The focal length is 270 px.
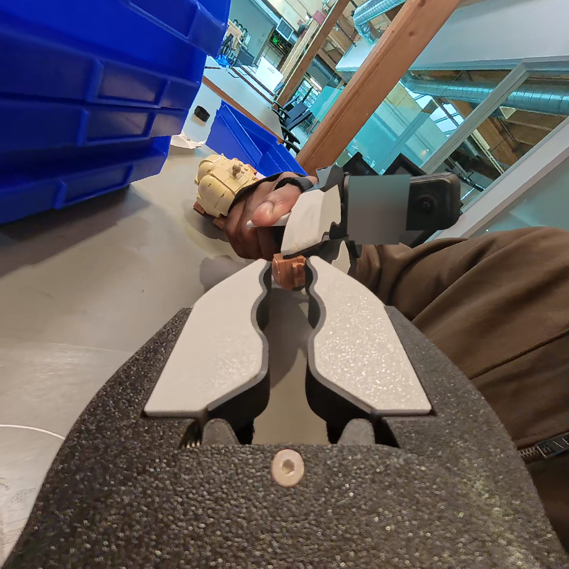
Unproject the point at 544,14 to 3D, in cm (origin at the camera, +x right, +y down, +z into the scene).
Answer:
(228.6, -237.4, 234.4)

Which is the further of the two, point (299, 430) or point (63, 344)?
point (299, 430)

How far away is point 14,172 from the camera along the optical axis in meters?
0.158

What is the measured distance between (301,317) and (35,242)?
0.253m

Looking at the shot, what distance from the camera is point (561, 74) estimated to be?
2.093m

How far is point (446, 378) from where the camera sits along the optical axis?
0.229 ft

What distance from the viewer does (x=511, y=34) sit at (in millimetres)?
2585

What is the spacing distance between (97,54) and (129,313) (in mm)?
154

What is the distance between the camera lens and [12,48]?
0.357 ft

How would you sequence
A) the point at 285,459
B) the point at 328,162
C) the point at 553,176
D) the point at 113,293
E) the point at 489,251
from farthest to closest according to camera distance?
the point at 553,176 > the point at 328,162 > the point at 489,251 > the point at 113,293 > the point at 285,459

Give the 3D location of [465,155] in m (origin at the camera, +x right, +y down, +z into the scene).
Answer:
(2.874, -2.040, 4.273)

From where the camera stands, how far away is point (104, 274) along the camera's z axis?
0.212 metres

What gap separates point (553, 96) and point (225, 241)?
13.161 ft

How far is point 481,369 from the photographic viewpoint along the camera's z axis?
27.1 cm

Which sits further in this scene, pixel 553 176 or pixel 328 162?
pixel 553 176

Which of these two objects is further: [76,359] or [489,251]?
[489,251]

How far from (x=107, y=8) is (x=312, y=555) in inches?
8.53

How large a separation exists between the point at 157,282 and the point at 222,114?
2.103 feet

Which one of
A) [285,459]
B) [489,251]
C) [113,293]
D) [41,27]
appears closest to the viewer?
[285,459]

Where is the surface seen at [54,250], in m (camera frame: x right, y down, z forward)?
(-0.165, -0.024, 0.199)

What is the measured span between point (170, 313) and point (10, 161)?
0.130m

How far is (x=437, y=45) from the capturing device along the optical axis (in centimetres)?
376.9

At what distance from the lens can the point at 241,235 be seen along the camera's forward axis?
0.763 ft
